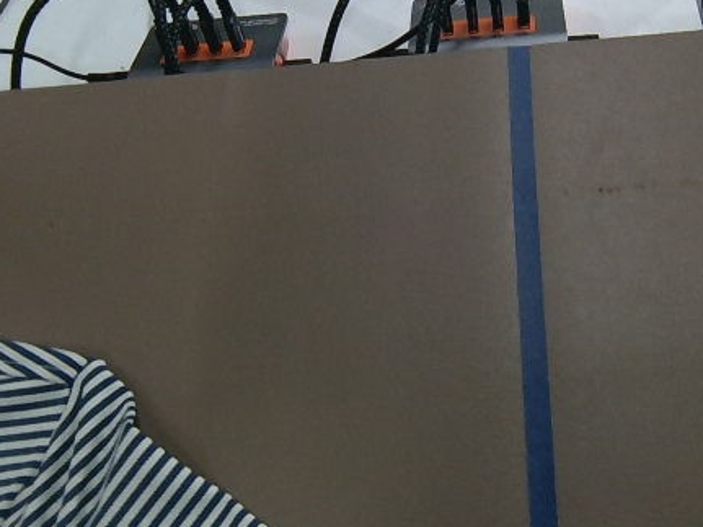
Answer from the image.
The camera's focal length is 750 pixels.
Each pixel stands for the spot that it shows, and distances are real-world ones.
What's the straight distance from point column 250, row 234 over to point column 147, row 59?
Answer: about 204 mm
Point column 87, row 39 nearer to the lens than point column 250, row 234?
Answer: no
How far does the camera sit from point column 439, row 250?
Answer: about 316 mm
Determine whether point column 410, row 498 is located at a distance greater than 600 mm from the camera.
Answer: no
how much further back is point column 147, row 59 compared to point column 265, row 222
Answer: about 147 mm
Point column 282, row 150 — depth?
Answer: about 351 mm
